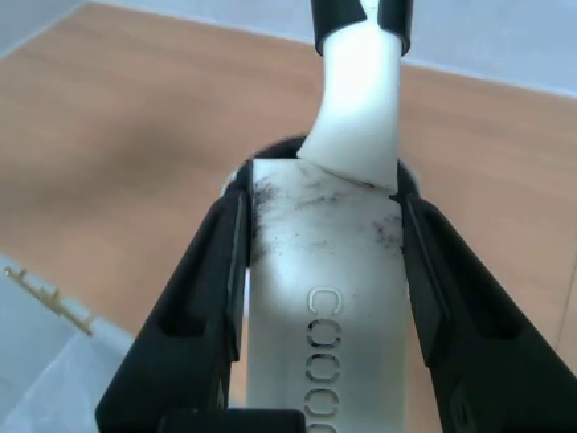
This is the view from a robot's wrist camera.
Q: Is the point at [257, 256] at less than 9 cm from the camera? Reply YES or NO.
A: NO
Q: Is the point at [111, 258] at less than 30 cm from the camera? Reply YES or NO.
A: NO
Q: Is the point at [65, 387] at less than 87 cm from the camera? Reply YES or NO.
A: NO
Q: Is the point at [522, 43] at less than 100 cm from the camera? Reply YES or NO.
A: YES
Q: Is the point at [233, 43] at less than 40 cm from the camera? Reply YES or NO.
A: NO
